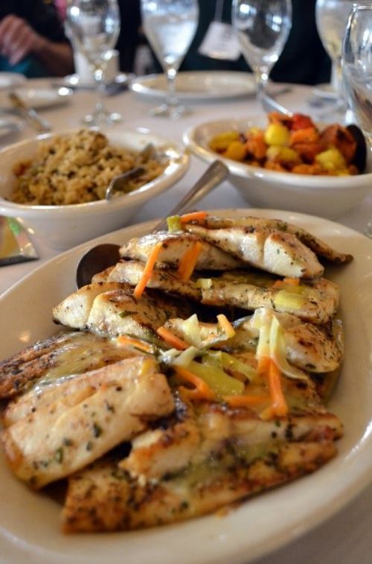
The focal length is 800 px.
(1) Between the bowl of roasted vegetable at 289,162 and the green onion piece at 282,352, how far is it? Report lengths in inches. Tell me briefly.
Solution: Roughly 13.9 in.
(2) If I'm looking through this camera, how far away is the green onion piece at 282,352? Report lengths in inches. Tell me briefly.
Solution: The camera is 21.3 in from the green onion piece at 282,352.
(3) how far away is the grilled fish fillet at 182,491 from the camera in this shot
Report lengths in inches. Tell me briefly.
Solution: 18.9 in, roughly.
